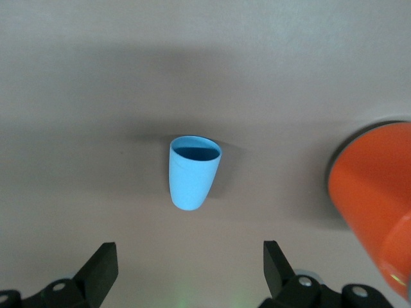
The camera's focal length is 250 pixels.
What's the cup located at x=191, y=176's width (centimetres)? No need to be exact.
7 centimetres.
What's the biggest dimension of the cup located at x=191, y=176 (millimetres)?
120 millimetres.
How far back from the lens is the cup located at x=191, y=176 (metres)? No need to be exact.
0.36 metres.
